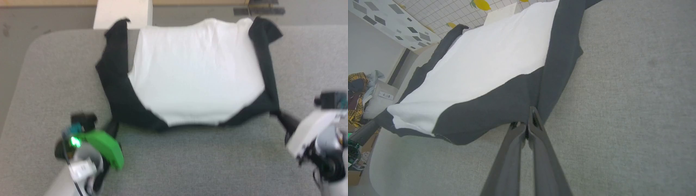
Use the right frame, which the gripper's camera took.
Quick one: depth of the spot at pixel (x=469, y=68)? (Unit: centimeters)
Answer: ~30.2cm
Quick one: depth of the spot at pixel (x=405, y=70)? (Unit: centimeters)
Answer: ~156.1cm
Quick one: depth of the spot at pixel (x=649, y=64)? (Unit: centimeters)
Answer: ~14.8cm
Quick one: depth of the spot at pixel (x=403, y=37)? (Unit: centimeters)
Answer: ~121.1cm
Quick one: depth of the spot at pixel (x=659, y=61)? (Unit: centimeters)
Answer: ~14.5cm
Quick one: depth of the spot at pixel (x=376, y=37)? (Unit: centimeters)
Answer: ~141.6cm
